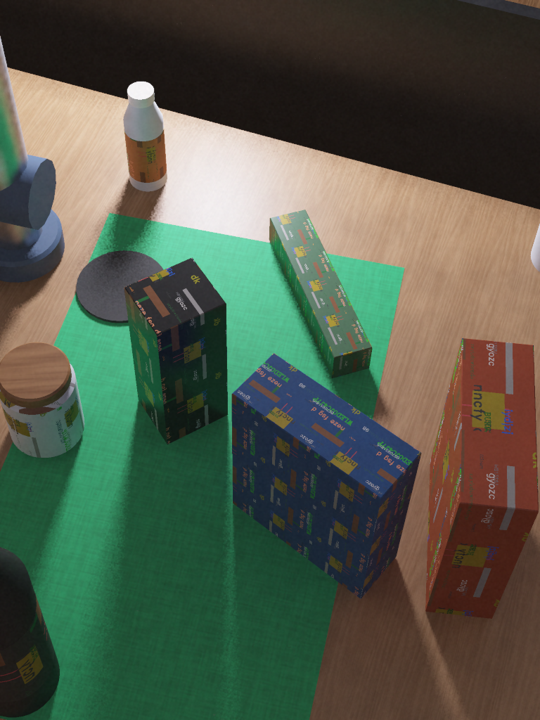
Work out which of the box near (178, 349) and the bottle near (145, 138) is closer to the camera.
The box
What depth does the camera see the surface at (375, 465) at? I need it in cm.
96.7 centimetres
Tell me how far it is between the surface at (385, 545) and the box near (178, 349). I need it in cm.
26.3 centimetres
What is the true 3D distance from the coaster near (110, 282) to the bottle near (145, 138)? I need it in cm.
17.2 centimetres
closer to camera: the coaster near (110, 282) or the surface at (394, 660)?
The surface at (394, 660)
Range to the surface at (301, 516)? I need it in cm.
107.4 centimetres
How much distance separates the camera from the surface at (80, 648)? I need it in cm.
107.4 centimetres
